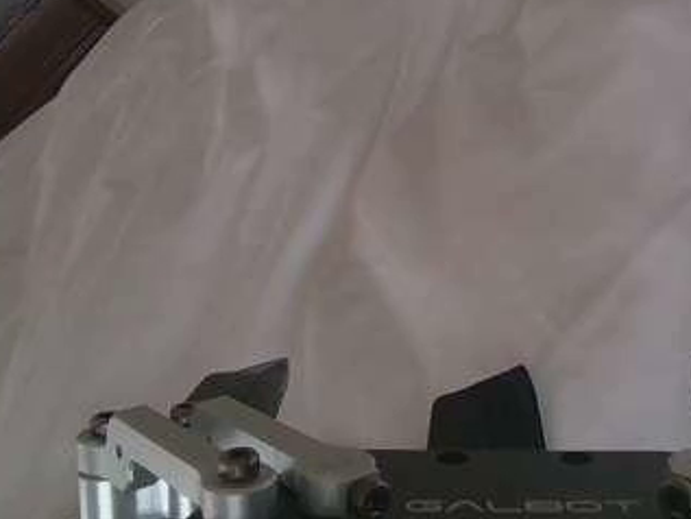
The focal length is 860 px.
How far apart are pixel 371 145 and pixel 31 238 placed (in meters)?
0.542

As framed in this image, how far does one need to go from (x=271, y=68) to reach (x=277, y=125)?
0.303 ft

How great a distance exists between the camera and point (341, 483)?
0.124 m

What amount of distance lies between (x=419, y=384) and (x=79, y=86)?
3.552 ft

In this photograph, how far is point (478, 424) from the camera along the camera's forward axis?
27.8cm

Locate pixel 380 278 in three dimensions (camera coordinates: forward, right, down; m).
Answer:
(0.389, 0.016, 0.008)

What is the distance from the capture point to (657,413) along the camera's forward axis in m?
0.236

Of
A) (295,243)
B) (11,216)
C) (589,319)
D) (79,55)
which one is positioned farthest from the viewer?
(79,55)

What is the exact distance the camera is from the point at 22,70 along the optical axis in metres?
2.894

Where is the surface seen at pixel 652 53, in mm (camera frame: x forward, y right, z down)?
(308, 116, -78)

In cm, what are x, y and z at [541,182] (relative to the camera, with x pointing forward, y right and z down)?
(31.8, 7.4, -2.9)

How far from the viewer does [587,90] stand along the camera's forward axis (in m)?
0.324

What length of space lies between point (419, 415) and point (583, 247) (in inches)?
3.41

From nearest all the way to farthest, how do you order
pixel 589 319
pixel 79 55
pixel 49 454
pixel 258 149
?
pixel 589 319, pixel 49 454, pixel 258 149, pixel 79 55

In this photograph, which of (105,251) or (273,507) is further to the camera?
(105,251)

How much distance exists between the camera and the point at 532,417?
267 millimetres

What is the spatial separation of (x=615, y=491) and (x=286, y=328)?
30.8 centimetres

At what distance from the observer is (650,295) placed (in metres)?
0.257

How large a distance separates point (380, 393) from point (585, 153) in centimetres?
12.3

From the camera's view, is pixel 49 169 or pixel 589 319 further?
pixel 49 169

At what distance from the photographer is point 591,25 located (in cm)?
34.4

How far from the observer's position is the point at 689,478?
117 millimetres
